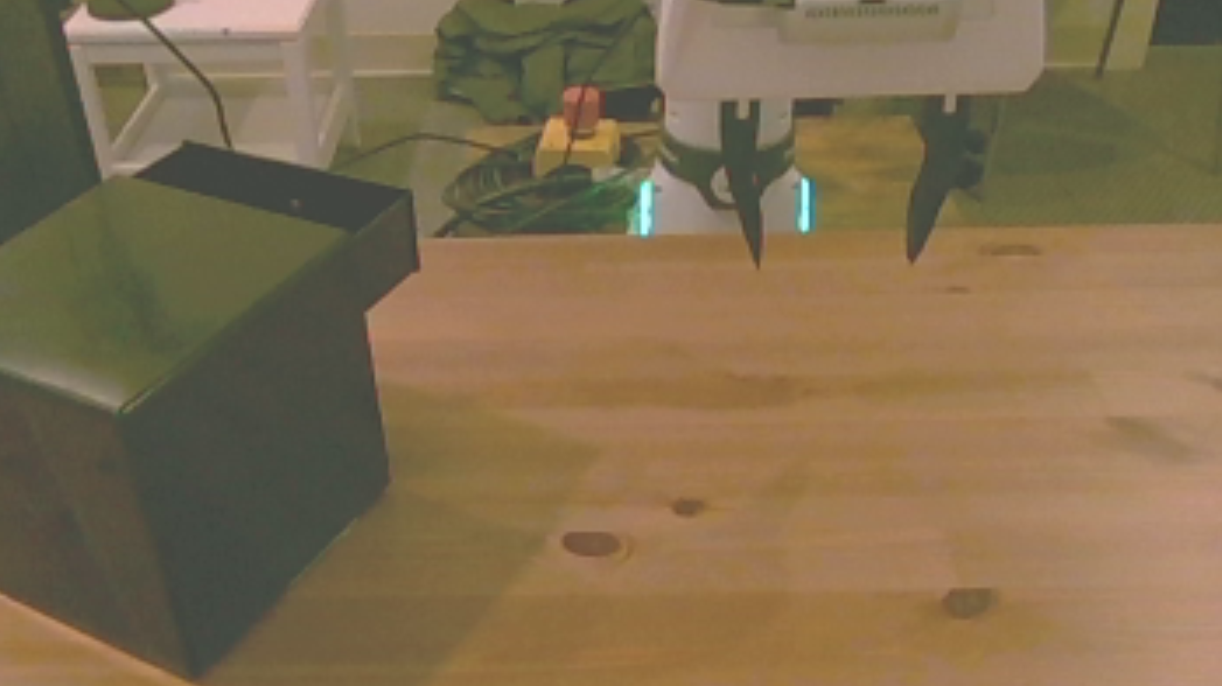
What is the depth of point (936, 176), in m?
0.730
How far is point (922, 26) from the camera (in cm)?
68.9
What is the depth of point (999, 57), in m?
0.693
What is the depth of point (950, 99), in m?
0.711
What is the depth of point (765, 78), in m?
0.706
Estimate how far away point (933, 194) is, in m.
0.734
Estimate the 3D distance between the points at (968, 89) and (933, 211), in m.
0.070
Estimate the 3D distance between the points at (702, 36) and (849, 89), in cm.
8.1
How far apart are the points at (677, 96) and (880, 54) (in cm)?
10.4
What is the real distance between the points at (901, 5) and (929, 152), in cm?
8.2
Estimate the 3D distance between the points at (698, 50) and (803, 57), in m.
0.053
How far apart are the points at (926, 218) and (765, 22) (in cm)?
14.1
